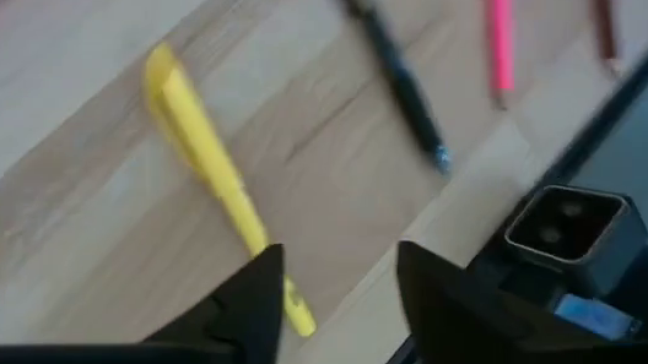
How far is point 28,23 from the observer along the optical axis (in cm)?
13.6

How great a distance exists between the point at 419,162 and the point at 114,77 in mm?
144

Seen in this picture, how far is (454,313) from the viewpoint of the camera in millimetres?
76

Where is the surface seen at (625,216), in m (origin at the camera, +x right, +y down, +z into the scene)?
(0.138, 0.016, 0.189)

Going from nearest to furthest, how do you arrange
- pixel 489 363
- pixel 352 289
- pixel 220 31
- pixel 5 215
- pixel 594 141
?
pixel 489 363 → pixel 5 215 → pixel 220 31 → pixel 352 289 → pixel 594 141

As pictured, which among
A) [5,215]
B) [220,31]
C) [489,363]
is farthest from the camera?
[220,31]

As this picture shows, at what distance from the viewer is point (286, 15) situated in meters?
0.174

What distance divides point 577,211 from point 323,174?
125mm

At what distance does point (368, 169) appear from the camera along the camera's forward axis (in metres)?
0.195

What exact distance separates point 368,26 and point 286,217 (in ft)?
0.322

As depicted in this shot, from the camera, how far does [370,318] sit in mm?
200

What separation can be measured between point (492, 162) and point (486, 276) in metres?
0.062

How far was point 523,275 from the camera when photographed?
19.7cm

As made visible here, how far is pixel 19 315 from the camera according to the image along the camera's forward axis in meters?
0.139

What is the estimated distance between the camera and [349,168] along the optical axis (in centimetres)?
19.0

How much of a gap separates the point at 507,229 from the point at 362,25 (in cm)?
12.9

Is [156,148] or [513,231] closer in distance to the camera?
[156,148]

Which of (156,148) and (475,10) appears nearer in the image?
(156,148)

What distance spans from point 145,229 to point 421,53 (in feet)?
0.506

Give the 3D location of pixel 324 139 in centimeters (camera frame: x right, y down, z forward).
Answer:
(0.0, -2.0, 18.5)

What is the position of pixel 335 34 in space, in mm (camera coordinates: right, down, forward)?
(5, -68, 184)

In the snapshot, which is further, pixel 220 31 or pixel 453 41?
pixel 453 41

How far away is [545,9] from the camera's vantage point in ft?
0.768
